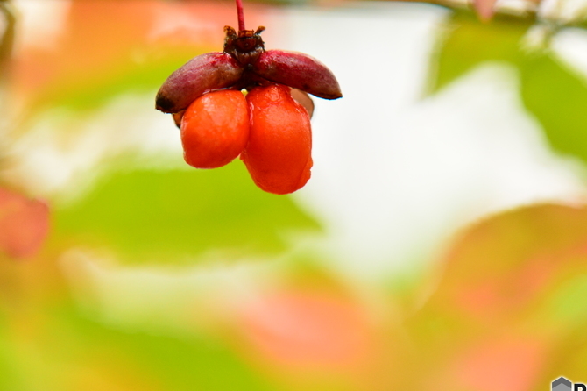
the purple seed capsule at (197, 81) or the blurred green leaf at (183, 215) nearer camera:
The purple seed capsule.
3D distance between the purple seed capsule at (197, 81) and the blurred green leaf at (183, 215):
2.0 in.
